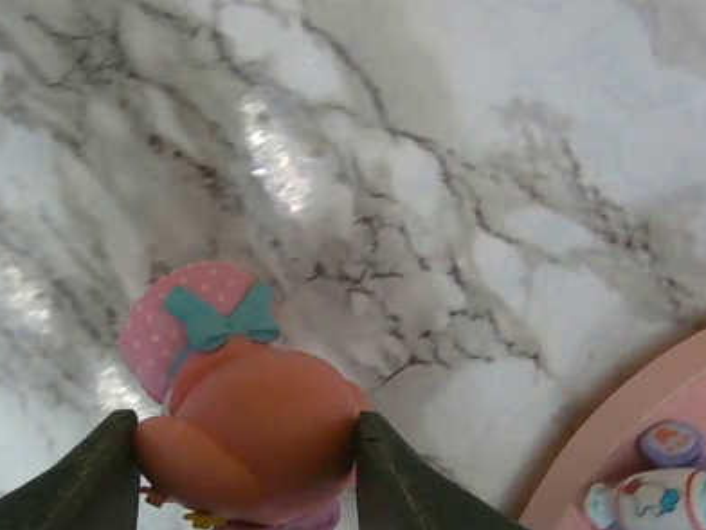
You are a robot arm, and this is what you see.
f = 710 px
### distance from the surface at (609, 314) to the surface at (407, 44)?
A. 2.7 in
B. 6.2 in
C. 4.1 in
C

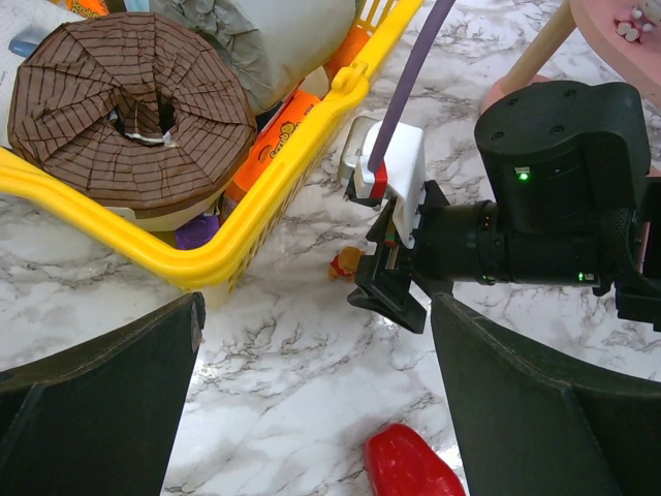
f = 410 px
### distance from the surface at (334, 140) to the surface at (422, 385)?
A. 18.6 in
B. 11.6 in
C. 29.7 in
B

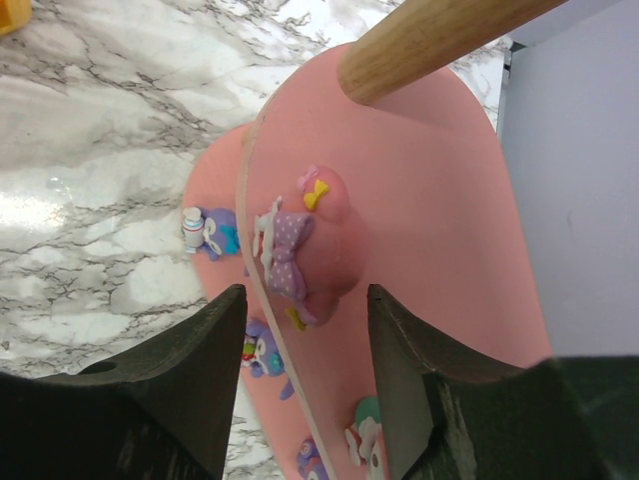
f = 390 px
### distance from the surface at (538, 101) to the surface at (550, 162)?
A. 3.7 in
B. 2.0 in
A

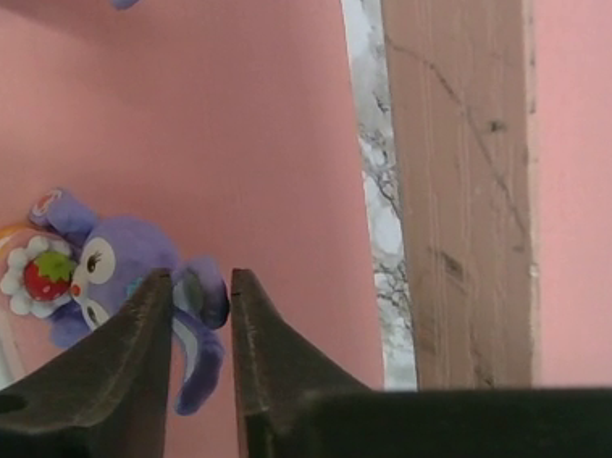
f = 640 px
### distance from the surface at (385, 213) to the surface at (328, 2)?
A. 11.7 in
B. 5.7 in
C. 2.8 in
B

